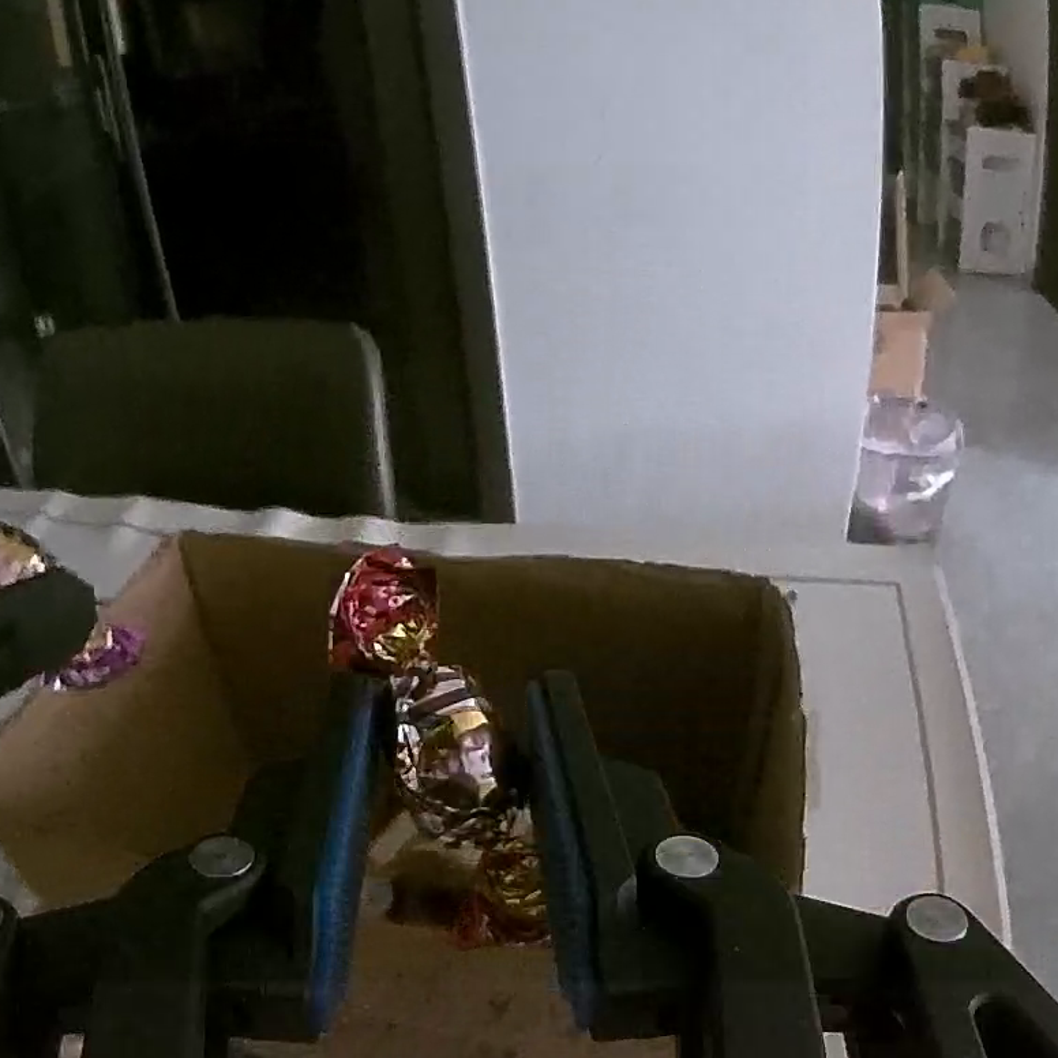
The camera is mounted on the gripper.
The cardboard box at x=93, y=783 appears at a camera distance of 10.5 inches.
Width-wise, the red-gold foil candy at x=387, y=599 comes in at 0.6 inches.
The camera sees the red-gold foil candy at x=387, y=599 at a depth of 5.0 inches.
